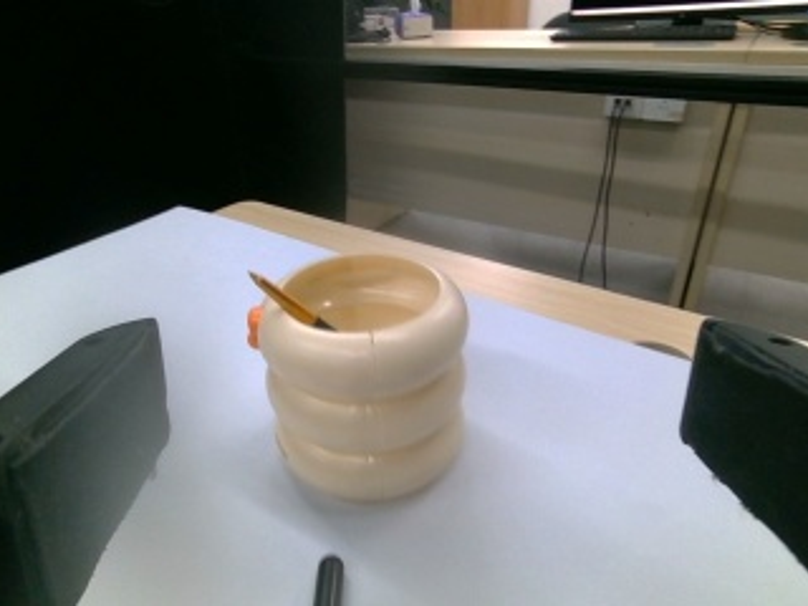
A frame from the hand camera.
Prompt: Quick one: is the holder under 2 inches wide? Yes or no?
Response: no

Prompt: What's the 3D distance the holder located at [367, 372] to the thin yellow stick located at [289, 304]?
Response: roughly 2.0 inches

